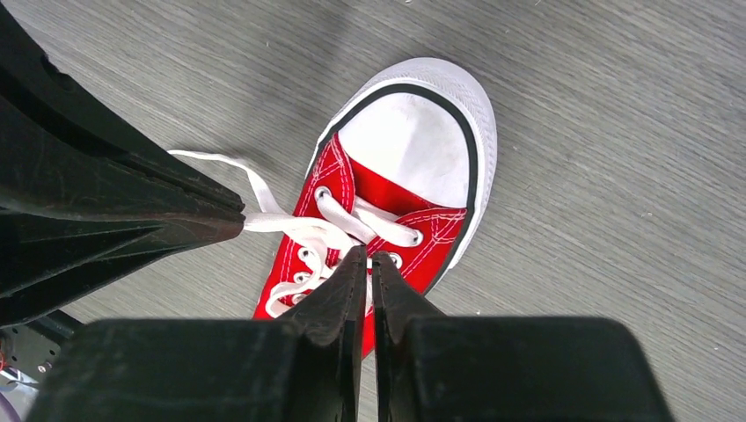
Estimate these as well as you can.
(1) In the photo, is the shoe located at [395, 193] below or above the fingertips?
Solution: In the photo, the shoe located at [395, 193] is above the fingertips.
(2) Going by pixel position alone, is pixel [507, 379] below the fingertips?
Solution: Yes.
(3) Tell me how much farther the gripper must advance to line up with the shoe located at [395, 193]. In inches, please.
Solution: 1.3in along the approach axis.
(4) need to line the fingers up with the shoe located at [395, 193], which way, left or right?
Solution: The answer is right.
